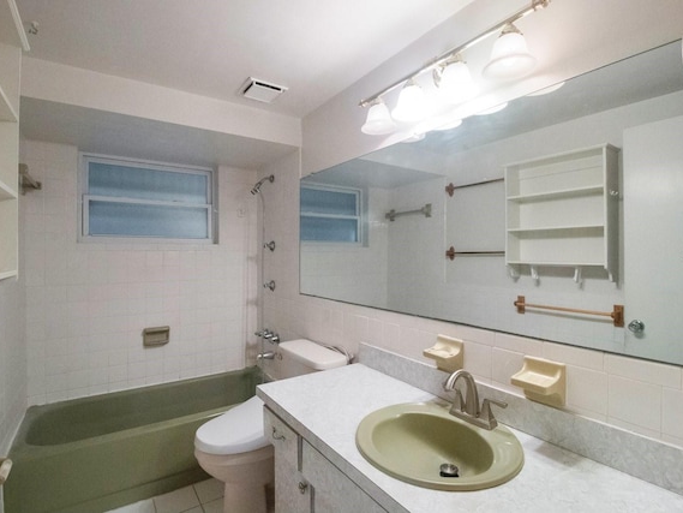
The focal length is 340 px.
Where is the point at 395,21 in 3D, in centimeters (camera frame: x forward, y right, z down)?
(139, 22, -97)

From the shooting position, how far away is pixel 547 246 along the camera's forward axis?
1.30 metres

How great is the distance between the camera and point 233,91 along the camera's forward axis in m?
1.97

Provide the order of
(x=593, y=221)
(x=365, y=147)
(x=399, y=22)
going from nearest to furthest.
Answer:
1. (x=593, y=221)
2. (x=399, y=22)
3. (x=365, y=147)

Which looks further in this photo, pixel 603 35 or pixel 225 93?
pixel 225 93

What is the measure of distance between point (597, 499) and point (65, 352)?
292 centimetres

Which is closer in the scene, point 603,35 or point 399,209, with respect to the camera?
point 603,35

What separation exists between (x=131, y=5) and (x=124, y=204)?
5.43ft

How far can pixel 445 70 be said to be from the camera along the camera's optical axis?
49.2 inches

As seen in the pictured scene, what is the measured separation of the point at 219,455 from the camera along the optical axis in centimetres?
164

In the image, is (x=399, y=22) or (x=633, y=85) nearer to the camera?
(x=633, y=85)

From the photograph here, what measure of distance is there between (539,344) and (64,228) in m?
2.85

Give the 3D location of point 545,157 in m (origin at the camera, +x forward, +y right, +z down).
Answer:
(1.27, 0.77, -0.37)

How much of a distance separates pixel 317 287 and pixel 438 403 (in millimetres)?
1176

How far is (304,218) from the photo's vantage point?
7.73 feet

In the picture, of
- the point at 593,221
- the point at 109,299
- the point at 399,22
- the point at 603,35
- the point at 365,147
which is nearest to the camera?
the point at 603,35

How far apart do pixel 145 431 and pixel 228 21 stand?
2.13m

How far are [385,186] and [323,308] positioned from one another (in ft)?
2.72

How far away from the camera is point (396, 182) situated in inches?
74.3

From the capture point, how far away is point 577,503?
2.47ft

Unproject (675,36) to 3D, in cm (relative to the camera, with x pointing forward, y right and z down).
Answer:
(85, 84, -55)

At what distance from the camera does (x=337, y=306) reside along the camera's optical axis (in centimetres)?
198

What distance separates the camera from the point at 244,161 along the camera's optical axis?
8.89ft
